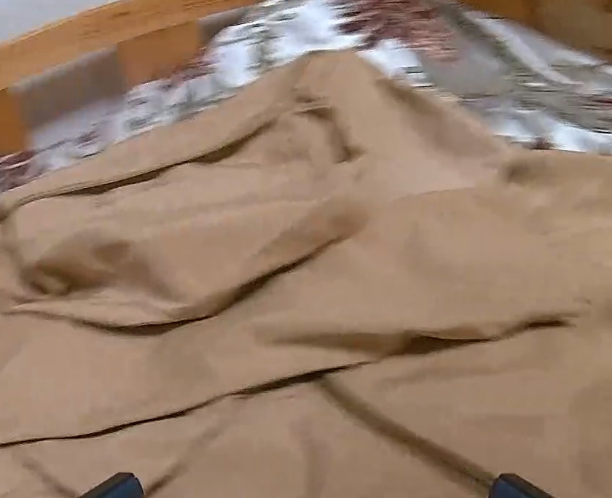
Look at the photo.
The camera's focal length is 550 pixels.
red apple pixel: not in frame
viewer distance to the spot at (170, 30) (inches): 26.0
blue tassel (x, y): blue tassel not visible
